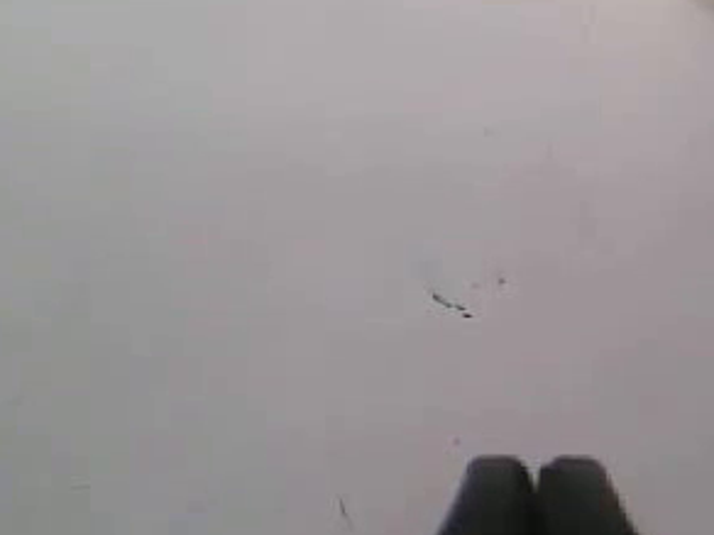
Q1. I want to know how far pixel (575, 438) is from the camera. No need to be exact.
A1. 278 mm

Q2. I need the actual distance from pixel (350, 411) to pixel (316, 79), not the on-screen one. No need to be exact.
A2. 143 mm

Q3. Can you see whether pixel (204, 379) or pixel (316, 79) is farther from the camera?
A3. Pixel (316, 79)

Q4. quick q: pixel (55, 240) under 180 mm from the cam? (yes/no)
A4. No

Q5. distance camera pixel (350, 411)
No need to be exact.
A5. 291 mm

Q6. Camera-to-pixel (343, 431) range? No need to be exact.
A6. 287 mm

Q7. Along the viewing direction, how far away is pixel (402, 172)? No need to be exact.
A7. 357 mm

